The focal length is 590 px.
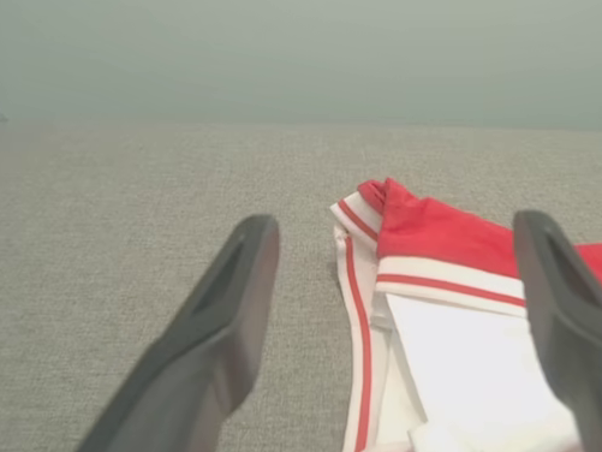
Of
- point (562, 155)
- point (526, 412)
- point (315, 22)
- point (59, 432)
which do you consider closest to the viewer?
point (526, 412)

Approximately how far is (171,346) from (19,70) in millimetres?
792

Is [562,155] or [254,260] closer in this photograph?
[254,260]

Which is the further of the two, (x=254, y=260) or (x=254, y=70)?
(x=254, y=70)

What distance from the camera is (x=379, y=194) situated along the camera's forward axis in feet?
0.869

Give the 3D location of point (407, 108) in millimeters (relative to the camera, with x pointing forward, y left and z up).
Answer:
(753, -138, 152)

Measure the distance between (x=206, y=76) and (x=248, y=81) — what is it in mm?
51

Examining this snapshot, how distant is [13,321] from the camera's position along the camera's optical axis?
0.279m

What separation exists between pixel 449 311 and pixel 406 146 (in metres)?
0.214

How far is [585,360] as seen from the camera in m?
0.071

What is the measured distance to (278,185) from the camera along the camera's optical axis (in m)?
0.371

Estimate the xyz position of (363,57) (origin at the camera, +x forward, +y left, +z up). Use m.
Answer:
(0.725, -0.077, 0.210)

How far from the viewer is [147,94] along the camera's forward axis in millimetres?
774

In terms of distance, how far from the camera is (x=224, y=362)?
0.263ft

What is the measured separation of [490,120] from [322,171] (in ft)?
1.473

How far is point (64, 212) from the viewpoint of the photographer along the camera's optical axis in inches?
13.86

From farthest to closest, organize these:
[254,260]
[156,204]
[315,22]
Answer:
[315,22]
[156,204]
[254,260]

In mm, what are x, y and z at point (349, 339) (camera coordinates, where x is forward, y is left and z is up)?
(257, -21, -49)

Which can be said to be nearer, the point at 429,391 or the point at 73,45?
the point at 429,391

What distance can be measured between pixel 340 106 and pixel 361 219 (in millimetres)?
515

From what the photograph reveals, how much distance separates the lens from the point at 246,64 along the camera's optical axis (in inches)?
29.23

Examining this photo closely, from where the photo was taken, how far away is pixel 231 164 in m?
0.402

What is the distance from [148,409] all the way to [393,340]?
0.603ft
